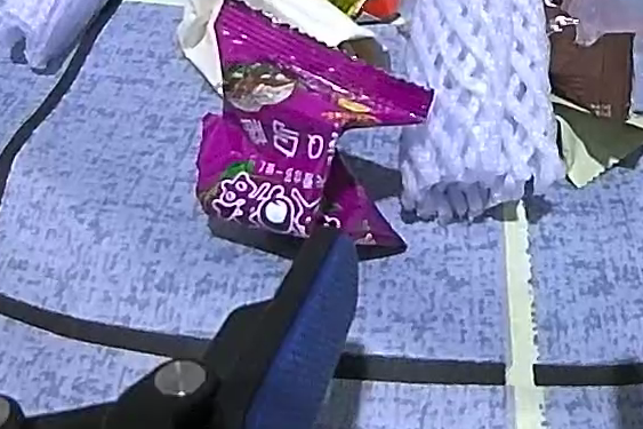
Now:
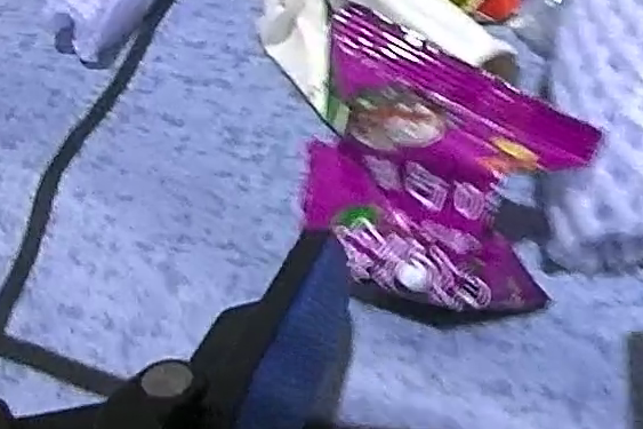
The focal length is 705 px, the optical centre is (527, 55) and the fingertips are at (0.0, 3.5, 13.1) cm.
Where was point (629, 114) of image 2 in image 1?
[461, 80]
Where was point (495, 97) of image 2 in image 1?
[345, 69]
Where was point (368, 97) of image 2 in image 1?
[240, 71]
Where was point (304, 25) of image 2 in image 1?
[213, 30]
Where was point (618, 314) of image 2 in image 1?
[466, 255]
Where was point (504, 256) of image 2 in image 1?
[364, 205]
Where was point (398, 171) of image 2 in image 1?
[265, 129]
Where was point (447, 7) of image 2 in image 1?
[323, 4]
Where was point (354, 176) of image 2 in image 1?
[235, 137]
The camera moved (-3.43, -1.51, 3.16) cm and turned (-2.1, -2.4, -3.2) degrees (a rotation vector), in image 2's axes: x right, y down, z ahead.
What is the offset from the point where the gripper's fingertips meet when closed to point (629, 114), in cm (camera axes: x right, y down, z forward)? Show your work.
In image 1: (461, 80)
Lens distortion: small
Corrected for the turn = (461, 80) rotated by (2.1, 2.4, 3.2) degrees = (490, 51)
Shift in x = 490 − 629 = -139 px
Pixels from centre = 490 − 527 = -37 px
Depth = (focal length × move right − pixels from centre × move ahead) ÷ shift = (705 × (-3.43) − (-37) × 3.16) ÷ (-139) = (-2418.15 − (-116.92)) ÷ (-139) = -2301.23 ÷ (-139) = 16.6 cm
Right of the camera = (x − centre x) × depth ÷ focal length = (629 − 527) × 16.6 ÷ 705 = 2.4 cm
Down from the camera = (y − centre y) × depth ÷ focal length = (114 − 55) × 16.6 ÷ 705 = 1.4 cm
Offset = (right, down, depth) − fingertips = (2.4, 1.4, 16.6) − (0.0, 3.5, 13.1) = (2.4, -2.1, 3.5) cm
Is that point where the fingertips would close? no
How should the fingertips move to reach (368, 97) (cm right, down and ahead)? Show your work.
In image 1: (240, 71)
Lens distortion: too large to triangulate
Depth ≈ 14.5 cm
Right of the camera = (x − centre x) × depth ÷ focal length = (368 − 527) × 14.5 ÷ 705 = -3.3 cm
Down from the camera = (y − centre y) × depth ÷ focal length = (97 − 55) × 14.5 ÷ 705 = 0.9 cm
Offset = (right, down, depth) − fingertips = (-3.3, 0.9, 14.5) − (0.0, 3.5, 13.1) = (-3.3, -2.6, 1.4) cm
Is that point where the fingertips would close? no
